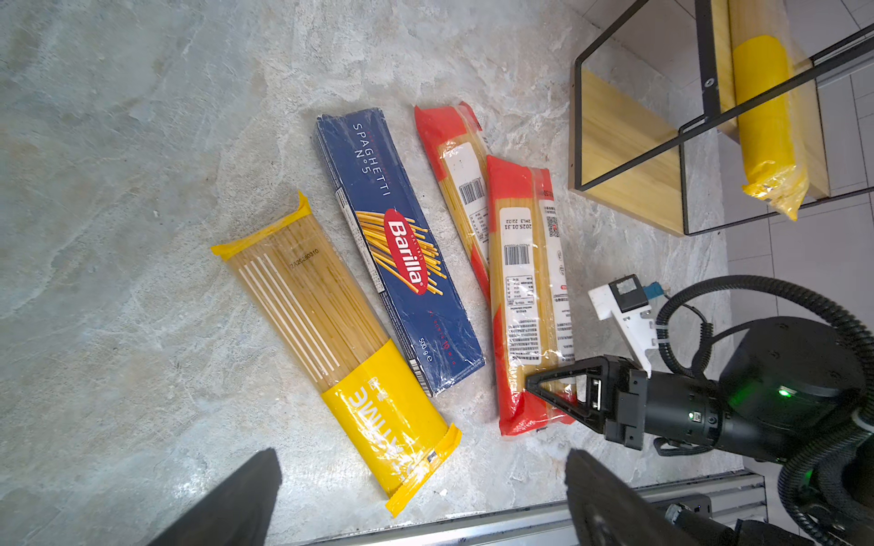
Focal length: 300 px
How far must the end effector move forward until its tips are level with the Barilla box at (x=396, y=241)?
Answer: 22.1 cm.
How far past the fingertips, in the pointing direction, is the red-ended pack at (x=532, y=328)?
Answer: 22.4 cm.
State whether the red-ended pack at (x=532, y=328) appears left or right of the gripper.
Answer: Right.
Check: the Barilla box at (x=396, y=241) lies to the left of the end effector?
Answer: Yes.
